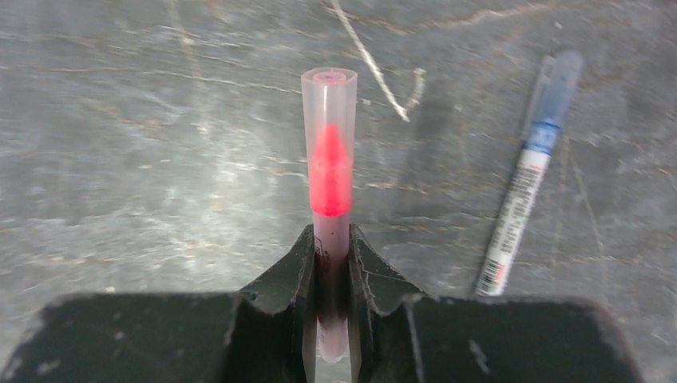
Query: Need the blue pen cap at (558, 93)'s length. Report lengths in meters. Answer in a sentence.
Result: The physical length of the blue pen cap at (558, 93) comes to roughly 0.034 m.
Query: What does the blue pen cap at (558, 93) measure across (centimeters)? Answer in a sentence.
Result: A gripper closing on the blue pen cap at (558, 93) needs an opening of about 1.1 cm.
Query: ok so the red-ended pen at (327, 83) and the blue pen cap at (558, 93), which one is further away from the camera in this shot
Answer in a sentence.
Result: From the camera's viewpoint, the farther of the red-ended pen at (327, 83) and the blue pen cap at (558, 93) is the blue pen cap.
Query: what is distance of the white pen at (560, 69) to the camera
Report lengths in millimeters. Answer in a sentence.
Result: From where the picture was taken, the white pen at (560, 69) is about 151 mm away.
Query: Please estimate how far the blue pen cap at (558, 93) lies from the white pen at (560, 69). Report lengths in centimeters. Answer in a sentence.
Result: The vector from the blue pen cap at (558, 93) to the white pen at (560, 69) has a length of 1.1 cm.
